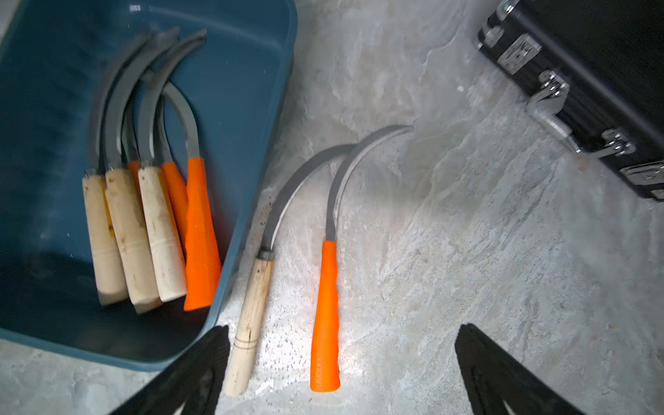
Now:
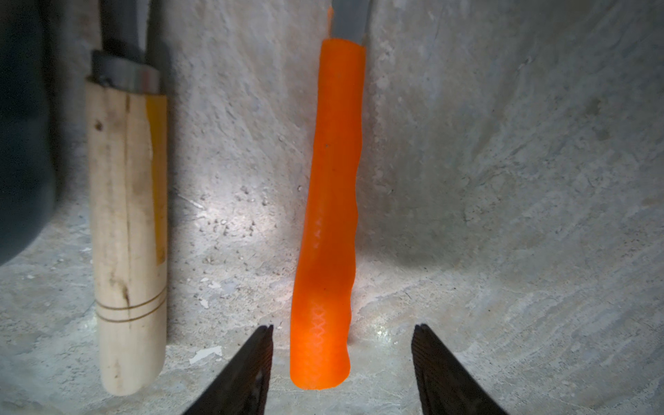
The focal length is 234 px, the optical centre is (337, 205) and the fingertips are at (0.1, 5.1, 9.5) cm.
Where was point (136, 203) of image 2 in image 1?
[261, 296]
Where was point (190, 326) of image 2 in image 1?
[260, 366]
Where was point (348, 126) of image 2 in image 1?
[331, 265]
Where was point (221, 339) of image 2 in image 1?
[274, 374]
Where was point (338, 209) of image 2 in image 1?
[329, 294]
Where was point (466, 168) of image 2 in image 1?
[378, 276]
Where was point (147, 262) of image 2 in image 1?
[258, 321]
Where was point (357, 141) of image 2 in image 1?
[336, 270]
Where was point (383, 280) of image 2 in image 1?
[353, 332]
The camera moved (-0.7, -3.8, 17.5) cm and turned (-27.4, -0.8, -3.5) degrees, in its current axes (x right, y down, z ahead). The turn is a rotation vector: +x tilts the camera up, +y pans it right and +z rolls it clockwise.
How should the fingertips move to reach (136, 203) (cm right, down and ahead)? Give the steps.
In image 1: (261, 296)
Lens distortion: small
Without the rotation = (261, 296) rotated by (27.4, 0.8, 3.5) degrees = (267, 175)
Disparity in x = 267 - 136 = 131 px
Pixels from centre = 267 - 337 = -70 px
Depth = (focal length · move right - pixels from centre · move ahead) / disparity = (234 · (-0.7) - (-70) · 17.5) / 131 = (-163.8 - (-1225)) / 131 = 1061.2 / 131 = 8.1 cm
Right of the camera = (x - centre x) · depth / focal length = (136 - 337) · 8.1 / 234 = -7.0 cm
Down from the camera = (y - centre y) · depth / focal length = (203 - 205) · 8.1 / 234 = -0.1 cm
From the fingertips = (right, down, depth) - fingertips = (-7.0, -0.1, 8.1) - (0.1, 5.1, 9.5) = (-7.1, -5.2, -1.4) cm
Is that point where the fingertips would close? no
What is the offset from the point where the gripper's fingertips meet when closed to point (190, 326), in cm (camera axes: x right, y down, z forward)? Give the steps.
In image 1: (260, 366)
Lens distortion: small, but non-square pixels can throw off triangulation
Depth ≈ 12.5 cm
Right of the camera ≈ -8.0 cm
Down from the camera ≈ 6.1 cm
From the fingertips = (right, down, depth) - fingertips = (-8.0, 6.1, 12.5) - (0.1, 5.1, 9.5) = (-8.1, 1.0, 3.0) cm
Is that point where the fingertips would close? no
